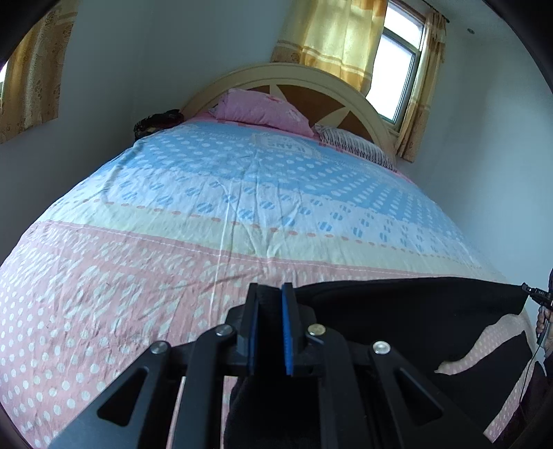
Depth to the striped pillow near (353, 147), please. Round it.
Answer:
Approximately 1.31m
Compare the depth of the bed near (242, 193) and the pink pillow near (263, 111). Which is farther?
Answer:
The pink pillow
Identify whichever of pixel (306, 256) and the curved headboard near (287, 76) lies farther from the camera.
Answer:
The curved headboard near (287, 76)
Where along the depth axis is pixel (219, 259), counting from the camera? Round it.
Answer:
Approximately 0.26m
From this vantage point, how far off is pixel (89, 225)? Round it.
Answer:
Approximately 0.23m
what depth is pixel (268, 209) at
Round it.
Answer:
Approximately 0.38m
